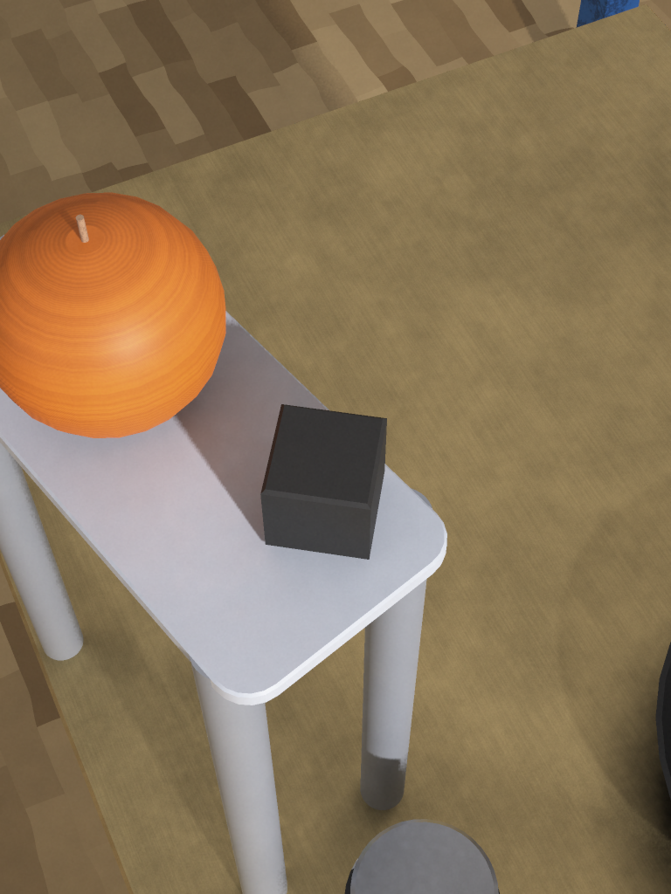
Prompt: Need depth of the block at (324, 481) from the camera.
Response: 43.5 cm

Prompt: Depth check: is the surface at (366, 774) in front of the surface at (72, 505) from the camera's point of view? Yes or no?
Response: no

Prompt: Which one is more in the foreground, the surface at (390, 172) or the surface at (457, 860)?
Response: the surface at (457, 860)

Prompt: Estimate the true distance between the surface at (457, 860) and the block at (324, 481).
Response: 22.6 cm

